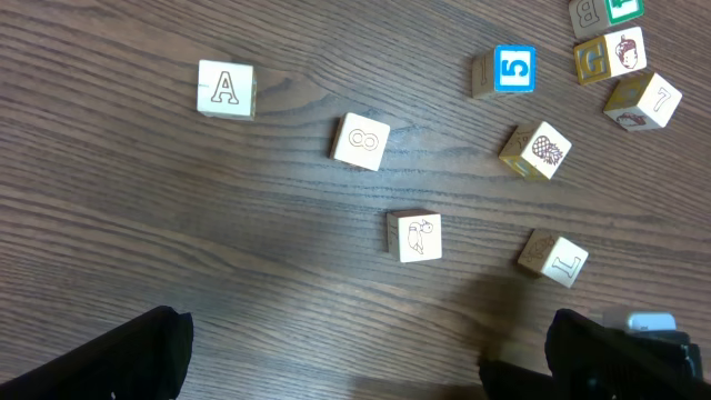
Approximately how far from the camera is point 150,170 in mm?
233

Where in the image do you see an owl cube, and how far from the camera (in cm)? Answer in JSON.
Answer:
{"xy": [414, 237], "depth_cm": 23.9}

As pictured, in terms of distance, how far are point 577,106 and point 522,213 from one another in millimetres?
97

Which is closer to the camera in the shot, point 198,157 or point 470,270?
point 198,157

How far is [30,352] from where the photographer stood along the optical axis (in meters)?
0.23

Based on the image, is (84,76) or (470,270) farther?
(470,270)

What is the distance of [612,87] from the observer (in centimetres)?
29.1

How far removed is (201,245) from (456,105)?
0.21 meters

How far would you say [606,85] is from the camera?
0.951ft

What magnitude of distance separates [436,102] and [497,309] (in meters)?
0.17

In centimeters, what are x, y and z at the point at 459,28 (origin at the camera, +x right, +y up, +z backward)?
(7.5, 12.7, -26.3)

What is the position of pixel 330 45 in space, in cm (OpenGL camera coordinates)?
(-1.8, 10.7, -24.7)

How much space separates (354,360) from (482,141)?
0.19m

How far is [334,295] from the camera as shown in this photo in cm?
26.4

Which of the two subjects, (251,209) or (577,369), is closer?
(577,369)

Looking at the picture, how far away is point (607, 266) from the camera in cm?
30.6

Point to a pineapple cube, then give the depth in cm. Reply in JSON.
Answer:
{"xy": [536, 151], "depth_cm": 25.0}

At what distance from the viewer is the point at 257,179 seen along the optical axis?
0.807 feet

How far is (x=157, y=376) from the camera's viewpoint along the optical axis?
8.9 centimetres

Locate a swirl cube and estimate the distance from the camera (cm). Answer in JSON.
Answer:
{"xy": [361, 141], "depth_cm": 22.6}
